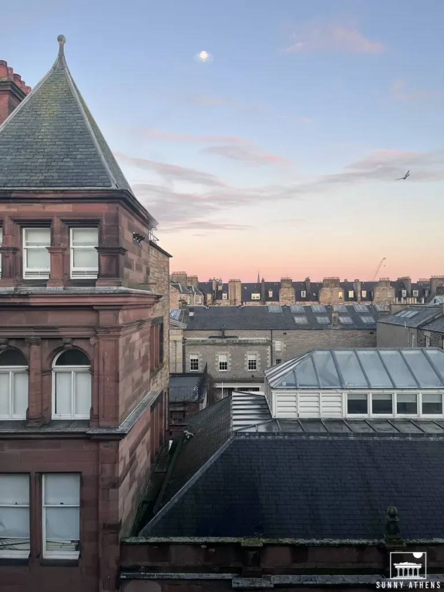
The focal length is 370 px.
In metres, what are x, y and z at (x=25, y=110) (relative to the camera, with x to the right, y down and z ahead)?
(-5.80, -5.46, 10.88)

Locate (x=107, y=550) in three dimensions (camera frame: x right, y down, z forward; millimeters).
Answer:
(-2865, 6389, 9258)

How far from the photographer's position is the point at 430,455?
11516 mm

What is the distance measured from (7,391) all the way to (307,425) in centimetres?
1035

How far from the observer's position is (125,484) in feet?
32.9

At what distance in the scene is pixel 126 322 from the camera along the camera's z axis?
994cm

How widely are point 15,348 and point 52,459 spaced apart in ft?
9.80

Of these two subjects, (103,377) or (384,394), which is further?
(384,394)

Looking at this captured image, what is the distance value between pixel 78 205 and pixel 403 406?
1405cm

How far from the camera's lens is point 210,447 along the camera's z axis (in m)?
13.6

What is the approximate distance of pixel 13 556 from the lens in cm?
960

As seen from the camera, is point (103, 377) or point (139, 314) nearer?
point (103, 377)

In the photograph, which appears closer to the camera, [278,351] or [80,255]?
[80,255]

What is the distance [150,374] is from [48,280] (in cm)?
619

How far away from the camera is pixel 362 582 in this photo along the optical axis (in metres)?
8.91

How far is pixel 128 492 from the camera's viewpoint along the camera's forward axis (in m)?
10.4

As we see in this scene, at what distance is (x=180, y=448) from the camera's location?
657 inches

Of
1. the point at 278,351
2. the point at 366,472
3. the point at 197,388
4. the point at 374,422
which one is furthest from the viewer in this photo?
the point at 278,351

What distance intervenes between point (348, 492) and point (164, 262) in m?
12.5

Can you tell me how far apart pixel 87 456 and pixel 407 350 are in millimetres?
14419

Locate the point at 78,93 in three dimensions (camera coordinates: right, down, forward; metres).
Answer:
(-4.48, -6.31, 11.52)

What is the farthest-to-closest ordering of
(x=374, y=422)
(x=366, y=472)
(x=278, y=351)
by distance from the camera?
(x=278, y=351)
(x=374, y=422)
(x=366, y=472)

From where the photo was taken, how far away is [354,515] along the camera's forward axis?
33.2ft
